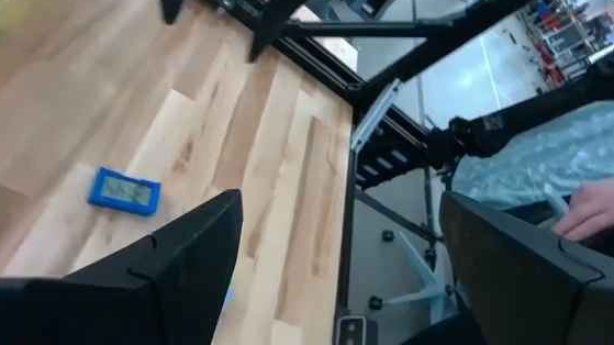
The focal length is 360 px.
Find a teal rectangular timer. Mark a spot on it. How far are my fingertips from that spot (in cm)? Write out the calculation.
Where the fingertips would meet: pixel (340, 212), depth ≈ 11.0 cm
Teal rectangular timer: pixel (121, 192), depth ≈ 35.5 cm
Forward = object depth - fingertip depth = 35.5 - 11.0 = 24.5 cm
Right of the fingertips ≈ -19.7 cm
Down from the fingertips ≈ 2.3 cm
Total distance = sqrt(forward^2 + right^2 + down^2) = sqrt(24.5^2 + (-19.7)^2 + 2.3^2) = 31.5 cm
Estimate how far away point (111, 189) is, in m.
0.350
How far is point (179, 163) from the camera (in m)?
0.423
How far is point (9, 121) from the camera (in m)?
0.328
